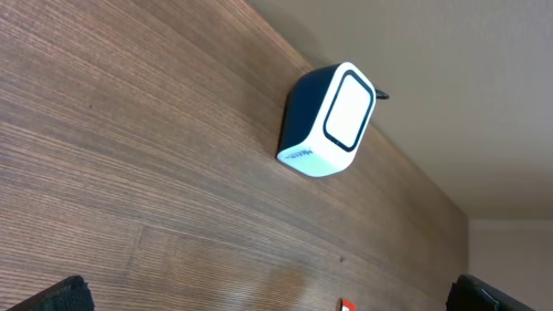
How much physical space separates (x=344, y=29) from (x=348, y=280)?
0.347m

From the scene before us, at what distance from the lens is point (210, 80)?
37.7 centimetres

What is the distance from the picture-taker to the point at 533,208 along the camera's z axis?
84.0cm

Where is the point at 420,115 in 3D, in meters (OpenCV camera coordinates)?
(0.235, -0.065, 0.592)

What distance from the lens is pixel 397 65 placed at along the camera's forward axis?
0.495m

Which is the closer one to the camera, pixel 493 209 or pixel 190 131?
pixel 190 131

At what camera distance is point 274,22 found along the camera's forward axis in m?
0.464

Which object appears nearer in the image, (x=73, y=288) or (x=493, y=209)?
(x=73, y=288)

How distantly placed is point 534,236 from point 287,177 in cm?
79.3

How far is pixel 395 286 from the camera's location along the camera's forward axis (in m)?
0.626

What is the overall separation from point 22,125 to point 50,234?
0.078 metres

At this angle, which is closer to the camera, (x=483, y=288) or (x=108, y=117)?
(x=483, y=288)

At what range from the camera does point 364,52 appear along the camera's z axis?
485 millimetres

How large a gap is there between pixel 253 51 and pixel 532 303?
90.5 centimetres

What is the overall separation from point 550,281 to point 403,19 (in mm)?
803

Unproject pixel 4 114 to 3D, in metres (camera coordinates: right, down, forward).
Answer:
(-0.184, -0.028, 0.240)

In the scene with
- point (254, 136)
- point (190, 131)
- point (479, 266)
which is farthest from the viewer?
point (479, 266)

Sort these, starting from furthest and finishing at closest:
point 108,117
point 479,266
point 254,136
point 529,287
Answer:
point 479,266 → point 529,287 → point 254,136 → point 108,117

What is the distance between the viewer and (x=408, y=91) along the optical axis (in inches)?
21.31

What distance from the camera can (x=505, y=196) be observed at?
0.815 m

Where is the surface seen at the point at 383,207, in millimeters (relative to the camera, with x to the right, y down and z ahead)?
(189, 92, 631)

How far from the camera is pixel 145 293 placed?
29.3 centimetres

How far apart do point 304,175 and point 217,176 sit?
5.63 inches
